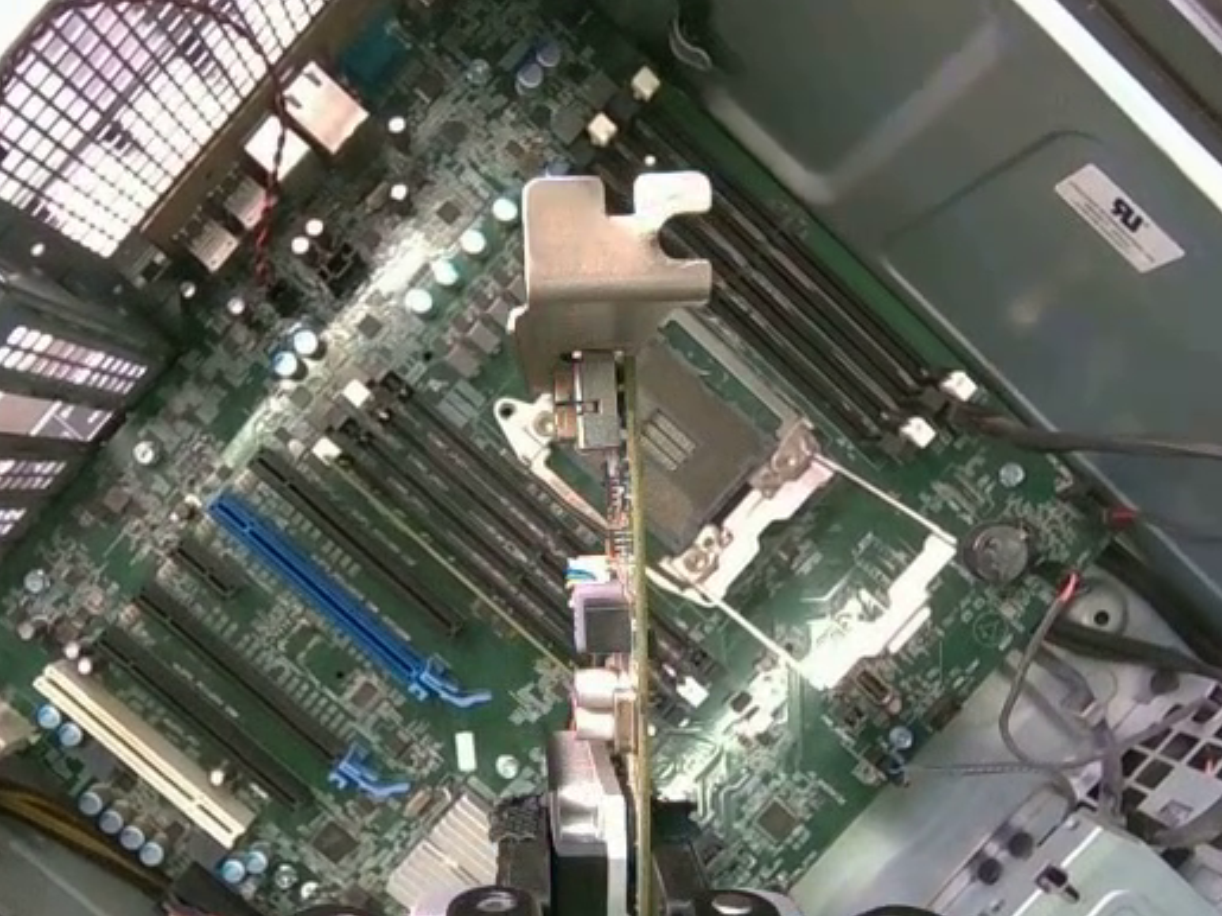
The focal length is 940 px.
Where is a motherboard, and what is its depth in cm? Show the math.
Location: (283, 646)
Edge pixels: (225, 879), (797, 205)
Apparent size = sqrt((797 - 225)^2 + (879 - 205)^2) = 884 px
Physical size: about 30.5 cm
Depth = focal length * physical size / apparent size = 940 * 30.5 / 884 = 32.4 cm
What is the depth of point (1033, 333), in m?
0.28
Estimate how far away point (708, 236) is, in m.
0.32
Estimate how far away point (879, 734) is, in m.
0.33
